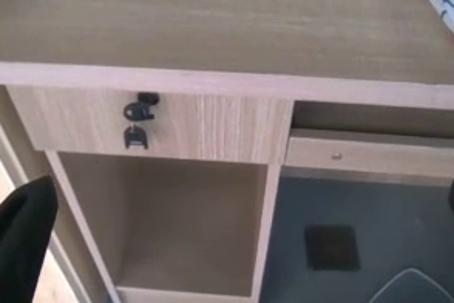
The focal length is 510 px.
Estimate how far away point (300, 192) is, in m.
1.261
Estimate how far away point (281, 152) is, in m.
0.578
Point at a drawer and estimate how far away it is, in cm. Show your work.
Pixel: (201, 127)
Edge pixels: (20, 117), (287, 132)
Size in pixels = √((287 - 20)² + (132 - 117)²) = 267 px
Actual size ≈ 29.5 cm
Depth = focal length · actual size / size in pixels = 510 · 29.5 / 267 = 56.3 cm
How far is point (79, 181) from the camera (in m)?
0.731
